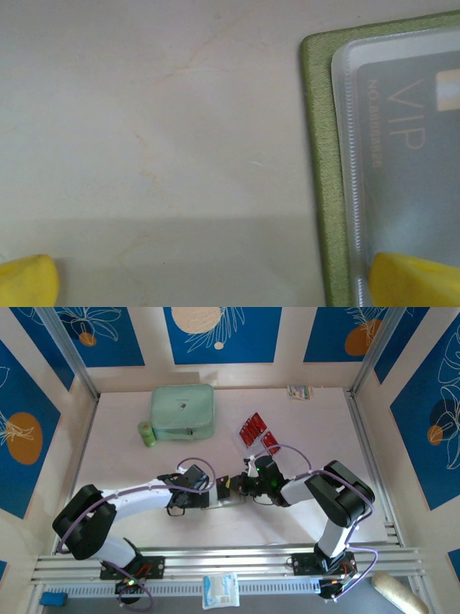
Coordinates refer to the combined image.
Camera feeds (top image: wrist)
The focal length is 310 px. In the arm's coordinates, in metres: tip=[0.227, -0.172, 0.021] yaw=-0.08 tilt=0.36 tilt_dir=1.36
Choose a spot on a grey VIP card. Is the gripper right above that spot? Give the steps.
Grey VIP card: pixel (404, 146)
Spot straight below the gripper: (210, 259)
Error right in the image ≈ 0.059 m
Error up in the image ≈ 0.036 m
Image right, in the arm's axes = (cos(yaw), sin(yaw)) = (cos(-0.08), sin(-0.08)) = (0.997, -0.080)
Image up, in the arm's axes = (-sin(yaw), cos(yaw)) = (0.080, 0.997)
Move = error right × image right + error up × image up = 0.059 × (0.997, -0.080) + 0.036 × (0.080, 0.997) = (0.062, 0.031) m
New position = tip + move = (0.227, -0.172) + (0.062, 0.031) = (0.289, -0.141) m
Length of the move = √(0.062² + 0.031²) = 0.069 m
Lined up (within 0.02 m)? 0.069 ≥ 0.02, so no
